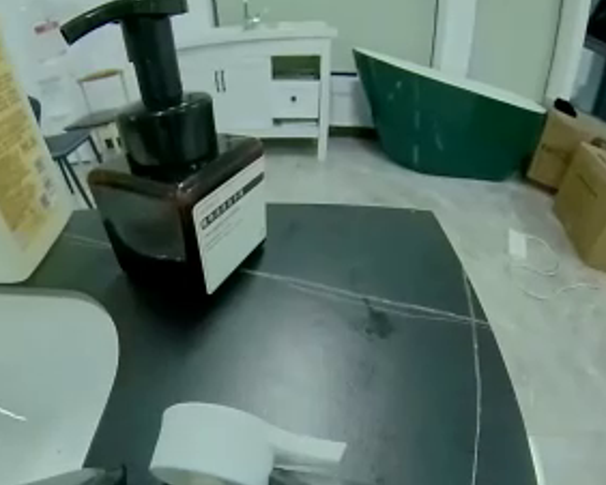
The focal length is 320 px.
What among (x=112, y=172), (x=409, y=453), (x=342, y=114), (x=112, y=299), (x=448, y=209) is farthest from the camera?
(x=342, y=114)

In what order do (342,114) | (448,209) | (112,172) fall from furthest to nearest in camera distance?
(342,114) > (448,209) > (112,172)

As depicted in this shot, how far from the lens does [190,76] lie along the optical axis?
6.095 ft

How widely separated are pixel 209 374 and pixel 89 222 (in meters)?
0.174

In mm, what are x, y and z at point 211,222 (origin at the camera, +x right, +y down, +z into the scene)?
(-42, -10, 150)

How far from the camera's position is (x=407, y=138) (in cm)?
211.2

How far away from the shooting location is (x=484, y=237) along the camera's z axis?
1.675 meters

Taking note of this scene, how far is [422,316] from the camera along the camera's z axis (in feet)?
0.591

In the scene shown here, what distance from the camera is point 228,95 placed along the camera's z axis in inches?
77.24

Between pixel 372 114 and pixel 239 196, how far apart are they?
2272 millimetres

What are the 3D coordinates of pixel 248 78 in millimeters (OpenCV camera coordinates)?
(-280, -993, 1921)

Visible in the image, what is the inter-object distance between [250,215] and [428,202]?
186.9cm

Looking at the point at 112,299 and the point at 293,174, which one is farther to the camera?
the point at 293,174

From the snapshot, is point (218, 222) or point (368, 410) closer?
point (368, 410)

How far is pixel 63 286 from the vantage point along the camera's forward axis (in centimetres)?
16.9

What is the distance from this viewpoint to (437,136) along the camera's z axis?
6.673 ft

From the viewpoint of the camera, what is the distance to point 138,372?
0.434ft

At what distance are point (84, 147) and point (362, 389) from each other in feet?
8.886

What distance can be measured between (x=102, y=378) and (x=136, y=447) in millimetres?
45

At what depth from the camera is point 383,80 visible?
194.9 centimetres

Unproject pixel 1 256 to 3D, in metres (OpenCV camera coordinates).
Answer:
(-0.189, -0.001, 0.151)

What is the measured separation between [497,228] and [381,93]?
995mm

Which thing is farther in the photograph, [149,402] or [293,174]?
[293,174]
